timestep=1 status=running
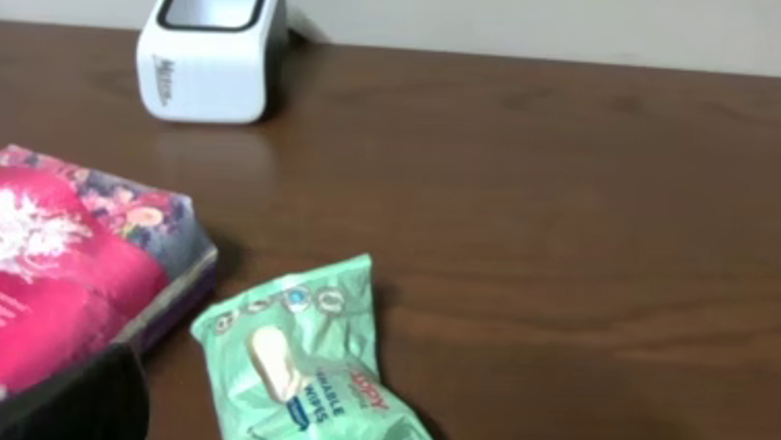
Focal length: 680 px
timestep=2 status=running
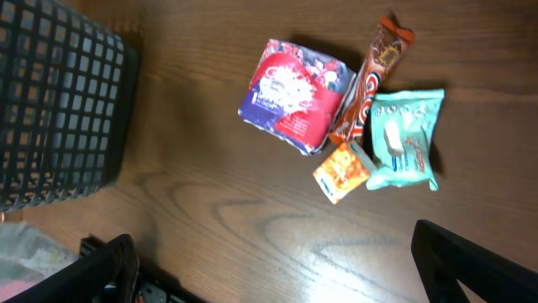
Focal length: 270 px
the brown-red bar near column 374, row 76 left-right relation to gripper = Right
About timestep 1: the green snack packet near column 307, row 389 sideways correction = Left by 2.4 inches
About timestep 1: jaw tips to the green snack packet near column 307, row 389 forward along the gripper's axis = 4.5 inches
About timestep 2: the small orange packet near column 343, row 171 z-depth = 13.1 inches
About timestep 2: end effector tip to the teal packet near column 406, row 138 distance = 10.8 inches
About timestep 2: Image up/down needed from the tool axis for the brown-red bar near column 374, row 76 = Up
